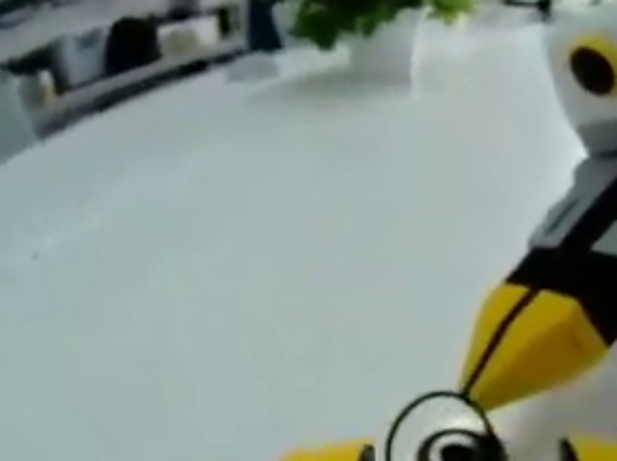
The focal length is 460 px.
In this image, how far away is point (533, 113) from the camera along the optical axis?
531 mm

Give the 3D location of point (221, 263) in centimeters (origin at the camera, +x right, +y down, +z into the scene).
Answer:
(-6.7, 2.4, 34.3)

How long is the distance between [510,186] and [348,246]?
15.8 centimetres

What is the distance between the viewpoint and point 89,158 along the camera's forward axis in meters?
0.683

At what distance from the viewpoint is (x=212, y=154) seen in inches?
22.31

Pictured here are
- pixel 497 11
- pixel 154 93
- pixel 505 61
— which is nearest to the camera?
pixel 505 61

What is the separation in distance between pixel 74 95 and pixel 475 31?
5.458ft

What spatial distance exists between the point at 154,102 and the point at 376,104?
56.0 cm

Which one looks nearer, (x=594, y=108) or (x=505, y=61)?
(x=594, y=108)

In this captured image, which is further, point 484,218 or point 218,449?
point 484,218

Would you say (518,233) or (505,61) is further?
(505,61)

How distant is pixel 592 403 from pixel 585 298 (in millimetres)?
87

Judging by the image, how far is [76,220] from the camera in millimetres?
477

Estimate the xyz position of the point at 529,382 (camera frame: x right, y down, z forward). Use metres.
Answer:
(0.069, 0.050, 0.130)

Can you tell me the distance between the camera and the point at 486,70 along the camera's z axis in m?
0.774

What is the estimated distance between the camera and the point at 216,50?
2.358 m

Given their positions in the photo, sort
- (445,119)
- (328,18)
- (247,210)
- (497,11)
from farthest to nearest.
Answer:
(497,11) → (328,18) → (445,119) → (247,210)

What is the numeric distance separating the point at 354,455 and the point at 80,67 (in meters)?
2.293

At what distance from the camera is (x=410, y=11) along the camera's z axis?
710 mm

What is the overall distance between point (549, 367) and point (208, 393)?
176 mm

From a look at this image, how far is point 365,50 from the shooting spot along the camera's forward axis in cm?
76.1

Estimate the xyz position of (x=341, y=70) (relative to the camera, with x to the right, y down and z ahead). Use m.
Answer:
(0.056, -0.328, 0.907)

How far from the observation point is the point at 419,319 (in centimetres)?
25.0
